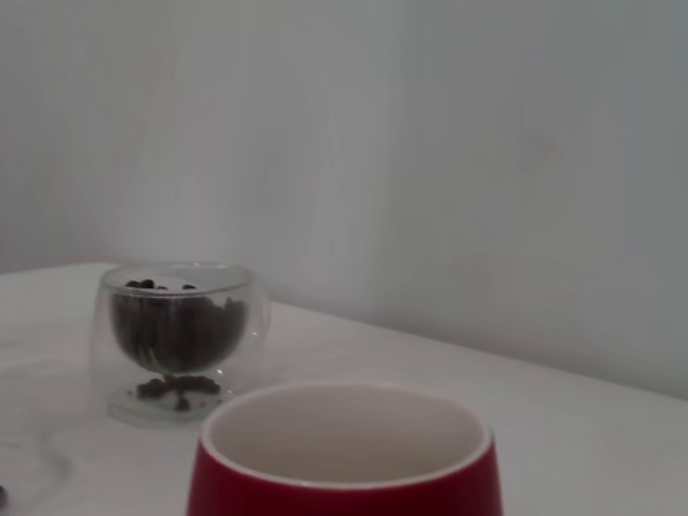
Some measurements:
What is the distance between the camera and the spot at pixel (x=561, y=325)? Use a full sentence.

Looking through the camera, the spot at pixel (x=561, y=325) is about 22.4 inches away.

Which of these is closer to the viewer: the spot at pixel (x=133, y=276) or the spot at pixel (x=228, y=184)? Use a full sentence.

The nearer to the camera, of the spot at pixel (x=133, y=276) and the spot at pixel (x=228, y=184), is the spot at pixel (x=133, y=276).

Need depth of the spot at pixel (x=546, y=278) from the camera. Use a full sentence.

The camera sees the spot at pixel (x=546, y=278) at a depth of 22.3 inches.

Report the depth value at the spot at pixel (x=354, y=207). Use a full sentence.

The spot at pixel (x=354, y=207) has a depth from the camera of 25.9 inches.

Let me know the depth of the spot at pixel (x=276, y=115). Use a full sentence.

In camera coordinates, the spot at pixel (x=276, y=115) has a depth of 27.0 inches.

